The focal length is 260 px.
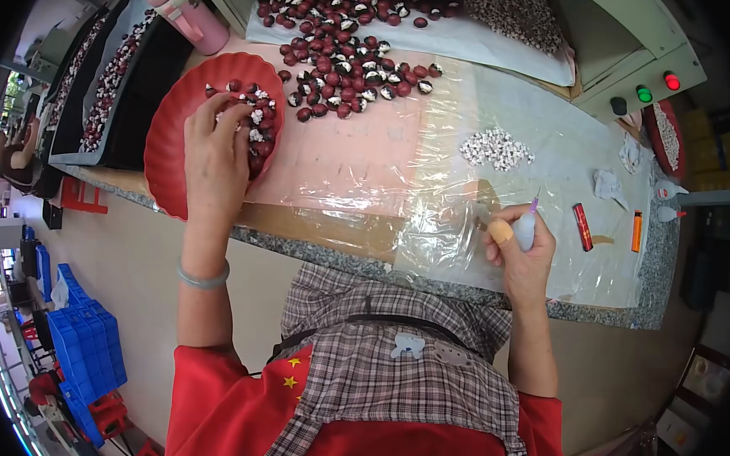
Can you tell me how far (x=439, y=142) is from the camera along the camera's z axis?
31.0cm

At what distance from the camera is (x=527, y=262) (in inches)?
8.80

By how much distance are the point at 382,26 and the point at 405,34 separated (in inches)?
1.43

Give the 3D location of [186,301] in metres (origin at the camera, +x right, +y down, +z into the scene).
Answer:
(-0.206, 0.084, 0.239)

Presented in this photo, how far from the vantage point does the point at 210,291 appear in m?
0.247

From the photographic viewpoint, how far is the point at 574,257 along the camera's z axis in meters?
0.303

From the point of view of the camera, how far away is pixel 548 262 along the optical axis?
8.63 inches

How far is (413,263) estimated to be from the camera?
31.5 centimetres

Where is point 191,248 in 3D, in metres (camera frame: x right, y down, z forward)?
(-0.179, 0.020, 0.224)

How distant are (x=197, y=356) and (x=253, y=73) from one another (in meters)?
0.387

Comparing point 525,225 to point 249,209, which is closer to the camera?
point 525,225

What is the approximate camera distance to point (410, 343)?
0.249 meters

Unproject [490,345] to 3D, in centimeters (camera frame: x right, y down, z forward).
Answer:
(23.5, 21.8, 40.7)

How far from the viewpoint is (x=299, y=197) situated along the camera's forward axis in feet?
1.050

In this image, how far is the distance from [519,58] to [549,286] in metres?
0.356

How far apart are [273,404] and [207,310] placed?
0.141 metres

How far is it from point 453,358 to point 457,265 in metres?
0.121

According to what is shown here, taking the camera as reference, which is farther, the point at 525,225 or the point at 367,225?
the point at 367,225

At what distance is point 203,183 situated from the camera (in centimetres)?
20.5

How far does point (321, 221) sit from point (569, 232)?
14.44 inches
